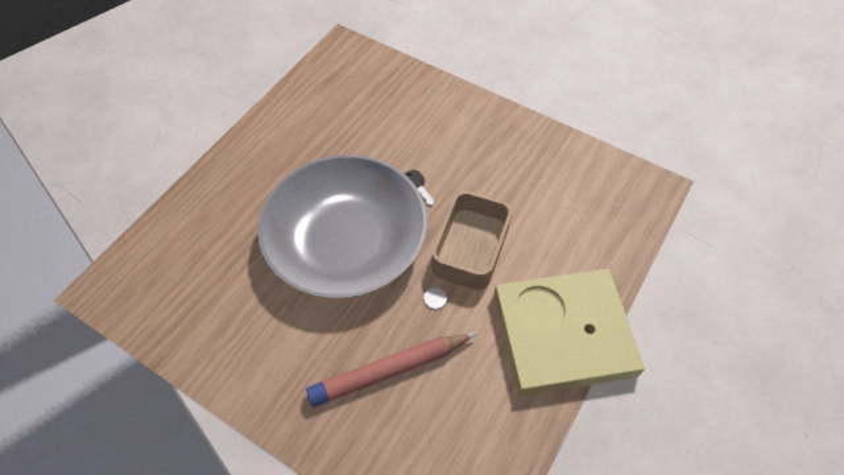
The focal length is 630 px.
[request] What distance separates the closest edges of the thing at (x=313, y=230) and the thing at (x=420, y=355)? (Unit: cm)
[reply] approximately 5.1 centimeters
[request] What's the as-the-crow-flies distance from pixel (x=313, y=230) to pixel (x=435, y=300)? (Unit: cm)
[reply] approximately 12.5 centimeters
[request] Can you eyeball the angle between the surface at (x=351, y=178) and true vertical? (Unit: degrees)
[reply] approximately 49 degrees
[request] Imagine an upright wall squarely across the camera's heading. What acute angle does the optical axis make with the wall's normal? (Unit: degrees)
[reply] approximately 59 degrees
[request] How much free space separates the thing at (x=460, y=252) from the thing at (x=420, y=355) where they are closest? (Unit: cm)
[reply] approximately 4.1 centimeters
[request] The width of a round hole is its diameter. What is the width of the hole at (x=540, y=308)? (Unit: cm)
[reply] approximately 3.9 centimeters
